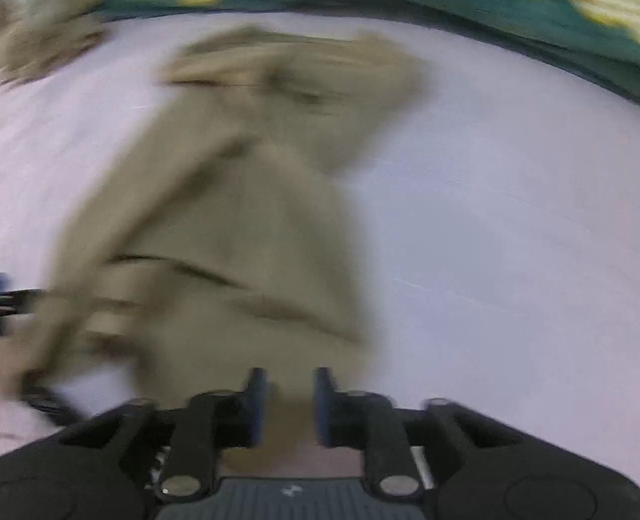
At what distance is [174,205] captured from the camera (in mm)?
283

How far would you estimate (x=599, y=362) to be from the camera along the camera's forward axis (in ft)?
0.776

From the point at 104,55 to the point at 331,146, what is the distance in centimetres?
49.6

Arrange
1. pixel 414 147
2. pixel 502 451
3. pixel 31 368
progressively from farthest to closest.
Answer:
pixel 414 147, pixel 31 368, pixel 502 451

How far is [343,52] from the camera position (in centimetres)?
43.9

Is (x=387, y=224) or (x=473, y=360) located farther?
(x=387, y=224)

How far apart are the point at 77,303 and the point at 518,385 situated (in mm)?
332

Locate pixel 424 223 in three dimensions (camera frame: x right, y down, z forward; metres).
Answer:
(0.088, -0.032, 0.303)

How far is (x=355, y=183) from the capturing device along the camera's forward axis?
12.75 inches

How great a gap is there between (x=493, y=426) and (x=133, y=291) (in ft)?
0.780

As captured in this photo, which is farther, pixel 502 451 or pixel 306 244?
pixel 306 244

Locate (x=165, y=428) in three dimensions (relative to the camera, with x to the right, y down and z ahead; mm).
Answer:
(-35, 39, 73)

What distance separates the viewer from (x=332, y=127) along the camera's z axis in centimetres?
34.3

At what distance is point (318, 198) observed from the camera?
0.285 metres

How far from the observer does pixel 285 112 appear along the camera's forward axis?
349mm

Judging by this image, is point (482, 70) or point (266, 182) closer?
point (266, 182)

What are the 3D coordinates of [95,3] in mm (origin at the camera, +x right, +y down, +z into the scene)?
(-478, -588, 555)

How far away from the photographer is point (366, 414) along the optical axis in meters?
0.084

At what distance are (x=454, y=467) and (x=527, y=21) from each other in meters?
0.710

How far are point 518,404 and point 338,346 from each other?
0.457 feet

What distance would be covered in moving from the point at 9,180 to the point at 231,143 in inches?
11.68

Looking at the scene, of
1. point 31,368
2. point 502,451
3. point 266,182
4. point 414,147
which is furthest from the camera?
point 414,147

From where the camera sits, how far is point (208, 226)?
275 mm
